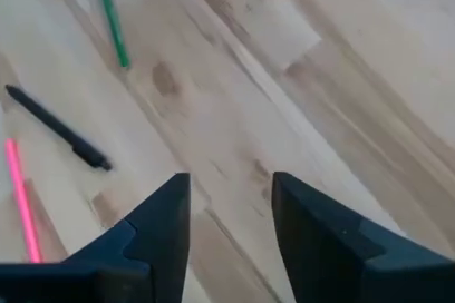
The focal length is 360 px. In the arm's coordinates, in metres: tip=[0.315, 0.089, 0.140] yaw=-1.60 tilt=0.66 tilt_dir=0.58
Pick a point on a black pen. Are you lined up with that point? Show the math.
Black pen: pixel (84, 148)
Where the gripper would land if lowered straight down: (305, 187)
Gap right in the image ≈ -0.177 m
Gap up in the image ≈ 0.031 m
Image right, in the arm's axes = (cos(yaw), sin(yaw)) = (cos(-1.60), sin(-1.60)) = (-0.029, -1.000)
Image up, in the arm's axes = (-sin(yaw), cos(yaw)) = (1.000, -0.029)
Move = gap right × image right + gap up × image up = -0.177 × (-0.029, -1.000) + 0.031 × (1.000, -0.029) = (0.036, 0.176) m
Goal = tip + move = (0.315, 0.089) + (0.036, 0.176) = (0.351, 0.265) m
Distance to move = √(0.036² + 0.176²) = 0.180 m
Lined up (within 0.02 m)? 0.180 ≥ 0.02, so no
